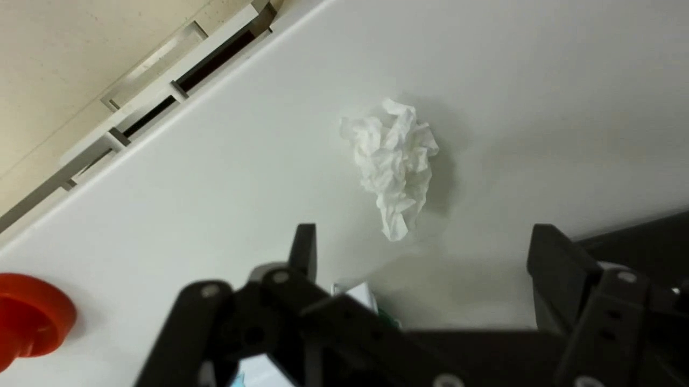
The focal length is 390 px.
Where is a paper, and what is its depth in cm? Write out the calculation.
Position in the image: (395, 162)
Edges: (360, 184), (438, 150)
Apparent size = sqrt((438 - 360)^2 + (184 - 150)^2) = 85 px
Real size ≈ 5.3 cm
Distance = focal length * real size / apparent size = 390 * 5.3 / 85 = 24.3 cm
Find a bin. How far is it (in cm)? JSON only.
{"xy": [648, 242], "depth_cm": 27.9}
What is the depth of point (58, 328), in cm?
29.4
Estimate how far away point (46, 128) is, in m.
1.135
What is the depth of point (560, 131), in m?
0.258
